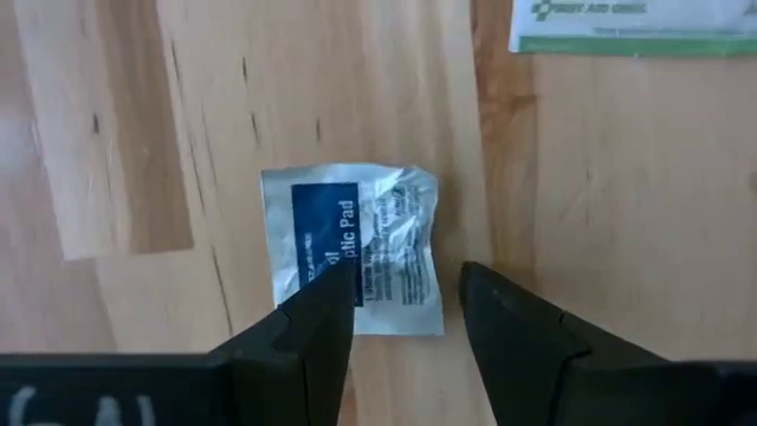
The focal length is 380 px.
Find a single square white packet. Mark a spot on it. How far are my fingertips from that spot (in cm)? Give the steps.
Where the fingertips would meet: at (416, 283), depth ≈ 11.0 cm
Single square white packet: at (354, 246), depth ≈ 10.4 cm
Ahead = object depth - fingertip depth = 10.4 - 11.0 = -0.6 cm
Right of the fingertips ≈ -1.7 cm
Down from the fingertips ≈ -1.1 cm
Straight-line distance = sqrt(ahead^2 + right^2 + down^2) = sqrt((-0.6)^2 + (-1.7)^2 + (-1.1)^2) = 2.1 cm
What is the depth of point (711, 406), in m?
0.037
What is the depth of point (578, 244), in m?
0.103
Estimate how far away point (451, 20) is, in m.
0.099
